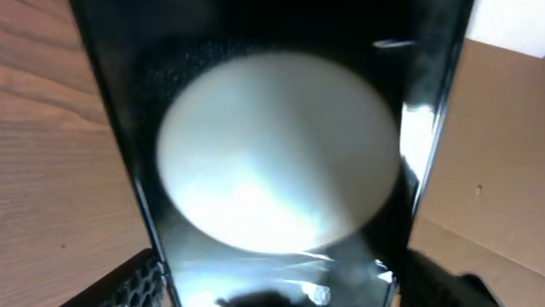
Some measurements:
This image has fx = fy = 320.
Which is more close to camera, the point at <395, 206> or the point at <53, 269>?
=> point at <395, 206>
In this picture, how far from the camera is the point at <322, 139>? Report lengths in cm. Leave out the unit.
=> 7.8
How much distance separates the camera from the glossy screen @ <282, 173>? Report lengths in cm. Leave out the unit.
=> 8.2
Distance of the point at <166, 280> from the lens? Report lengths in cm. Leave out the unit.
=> 9.9
